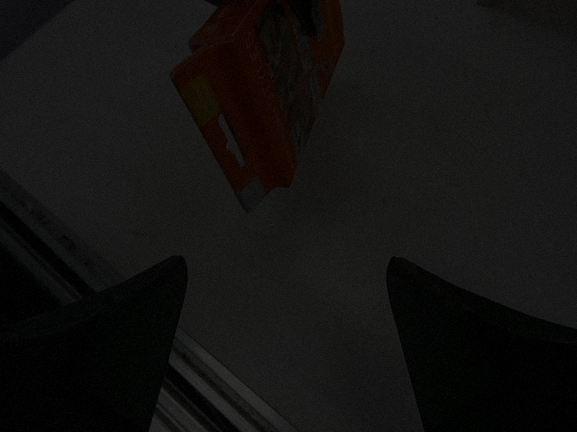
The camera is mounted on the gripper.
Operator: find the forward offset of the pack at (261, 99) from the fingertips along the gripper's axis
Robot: About 73 millimetres, forward only.
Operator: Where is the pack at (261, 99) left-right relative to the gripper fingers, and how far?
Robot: Maybe 9 millimetres left.
